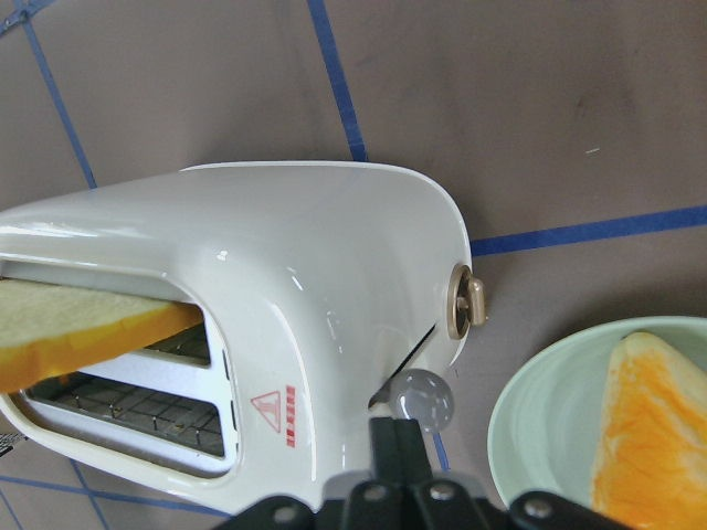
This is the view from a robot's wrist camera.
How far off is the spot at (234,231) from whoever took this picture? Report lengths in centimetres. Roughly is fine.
17 cm.
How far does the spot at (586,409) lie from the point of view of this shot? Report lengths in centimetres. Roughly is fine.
31 cm.
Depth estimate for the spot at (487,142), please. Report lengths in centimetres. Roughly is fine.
28 cm.
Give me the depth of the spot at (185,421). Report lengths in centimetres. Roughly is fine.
23 cm.
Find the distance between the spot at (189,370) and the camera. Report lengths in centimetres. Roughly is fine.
20 cm.
